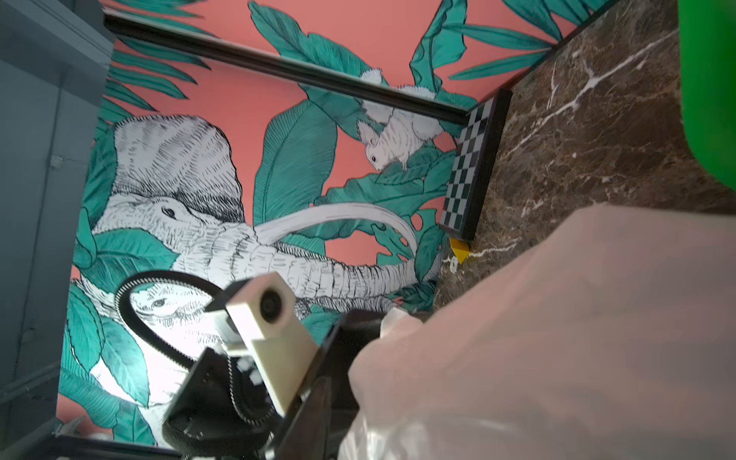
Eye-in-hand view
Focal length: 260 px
<question>Between pixel <253, 15> and pixel <81, 240>, which is at greater depth?
[a] pixel <253, 15>
[b] pixel <81, 240></question>
<answer>[b] pixel <81, 240></answer>
<question>Guess how far pixel <178, 37> is from the lens.
[a] 26.0 in
[b] 16.1 in
[c] 6.2 in
[d] 10.0 in</question>
<answer>[a] 26.0 in</answer>
<question>Please compute the straight-line distance between pixel <427, 271> and pixel <178, 37>.
[a] 58.9 in
[b] 34.3 in</question>
<answer>[b] 34.3 in</answer>
<question>Find the depth of pixel <280, 260>.
[a] 27.5 in
[b] 16.0 in</question>
<answer>[a] 27.5 in</answer>
<question>How far would I have to move to get from pixel <91, 303> to pixel <81, 240> in a straight line?
[a] 9.0 in
[b] 6.0 in</question>
<answer>[b] 6.0 in</answer>
<question>Need depth of pixel <91, 303> from the camera.
[a] 50.5 in
[b] 97.9 in
[c] 13.4 in
[d] 26.1 in</question>
<answer>[d] 26.1 in</answer>
<question>Quick check: how far is pixel <253, 15> from pixel <117, 186>?
[a] 102.3 in
[b] 59.7 in
[c] 20.3 in
[d] 34.8 in</question>
<answer>[c] 20.3 in</answer>
